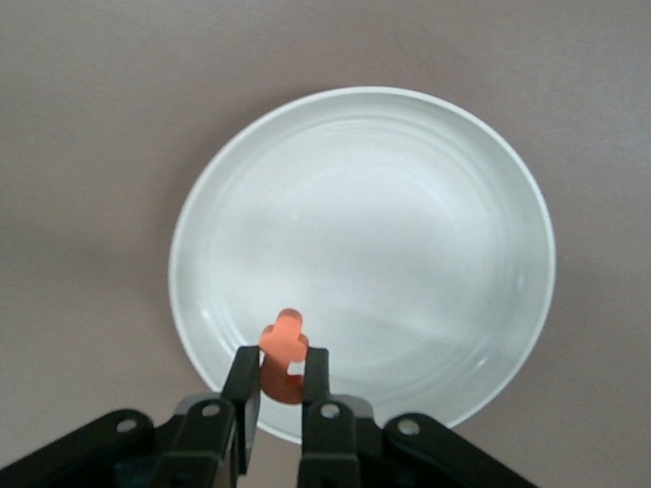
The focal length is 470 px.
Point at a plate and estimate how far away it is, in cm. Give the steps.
Position in the image: (370, 209)
Edges: (181, 211), (551, 290)
Span in pixels = √((551 - 181)² + (290 - 211)²) = 378 px
Real span ≈ 19.5 cm
Depth = focal length · real span / span in pixels = 470 · 19.5 / 378 = 24.2 cm
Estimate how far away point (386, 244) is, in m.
0.260
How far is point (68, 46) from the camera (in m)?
0.235
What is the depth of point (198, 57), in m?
0.239
